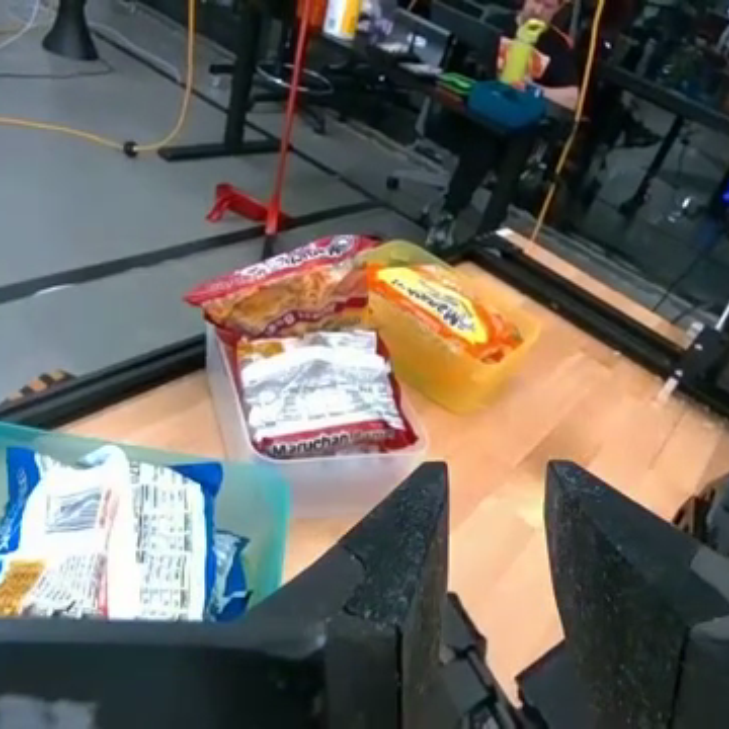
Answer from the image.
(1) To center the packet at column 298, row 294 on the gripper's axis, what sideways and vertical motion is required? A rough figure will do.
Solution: left 11 cm, down 5 cm
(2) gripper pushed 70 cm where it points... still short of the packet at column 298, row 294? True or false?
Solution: false
